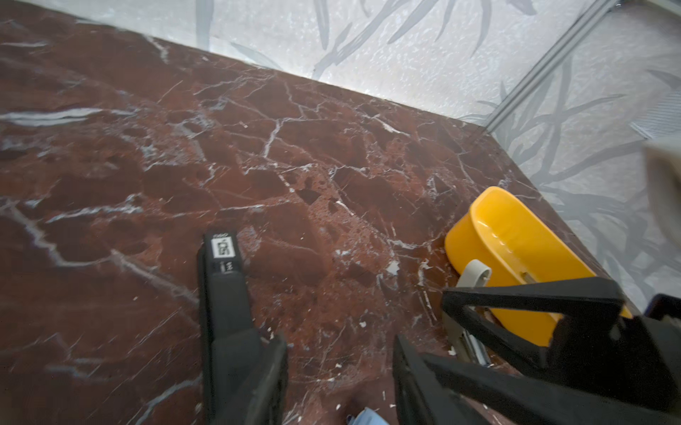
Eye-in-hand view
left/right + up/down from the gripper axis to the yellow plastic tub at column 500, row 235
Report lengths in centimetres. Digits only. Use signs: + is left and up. [-27.0, -12.2]
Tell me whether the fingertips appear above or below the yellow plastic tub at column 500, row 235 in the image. below
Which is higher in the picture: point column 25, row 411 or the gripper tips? the gripper tips
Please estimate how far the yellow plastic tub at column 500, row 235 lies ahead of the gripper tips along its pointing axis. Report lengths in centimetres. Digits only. 27.1
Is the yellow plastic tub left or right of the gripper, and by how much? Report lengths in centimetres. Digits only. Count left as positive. -27.0
